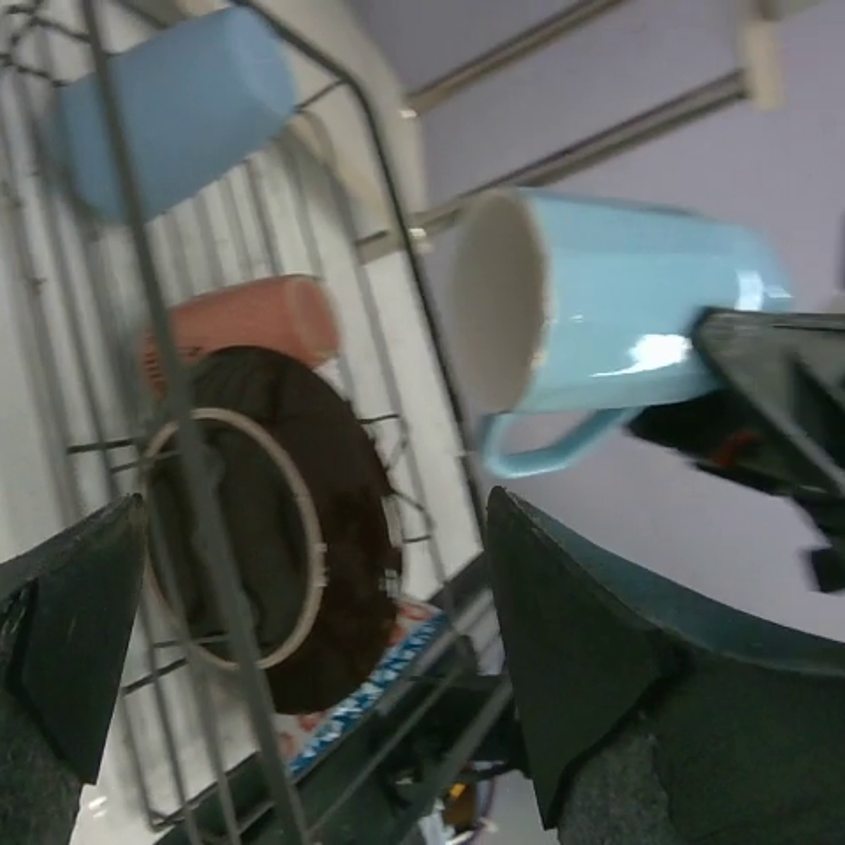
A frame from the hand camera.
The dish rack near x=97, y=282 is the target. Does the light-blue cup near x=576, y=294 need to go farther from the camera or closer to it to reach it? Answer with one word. Farther
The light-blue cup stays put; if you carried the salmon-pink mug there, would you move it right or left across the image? Right
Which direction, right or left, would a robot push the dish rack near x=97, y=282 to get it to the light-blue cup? Right
